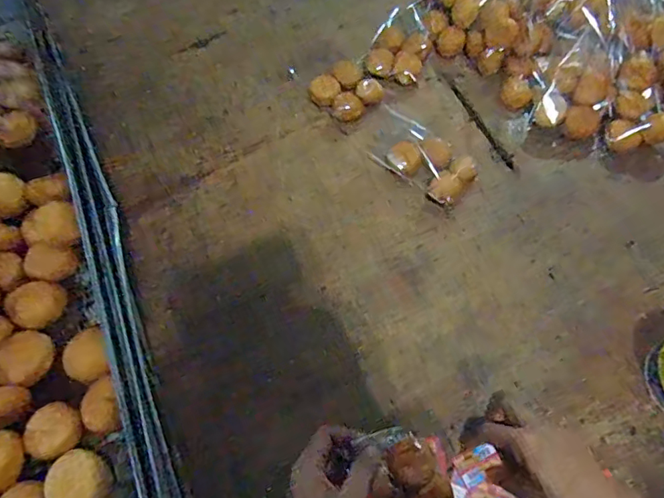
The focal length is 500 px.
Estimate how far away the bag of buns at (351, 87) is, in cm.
81.2
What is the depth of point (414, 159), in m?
0.73
